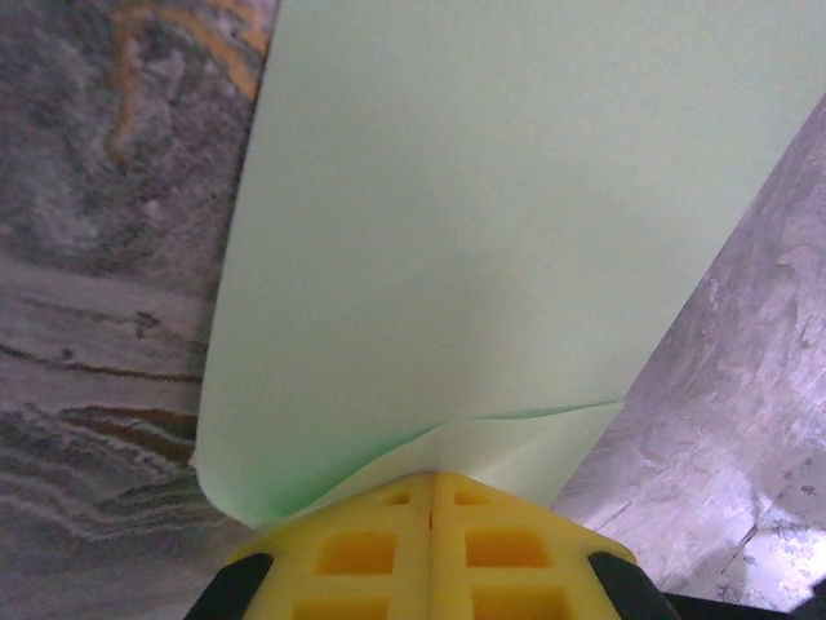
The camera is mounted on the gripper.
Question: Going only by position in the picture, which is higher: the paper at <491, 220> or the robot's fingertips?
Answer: The paper at <491, 220>.

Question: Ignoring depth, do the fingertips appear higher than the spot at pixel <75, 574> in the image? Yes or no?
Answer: Yes.

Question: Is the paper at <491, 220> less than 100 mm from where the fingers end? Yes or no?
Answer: Yes.

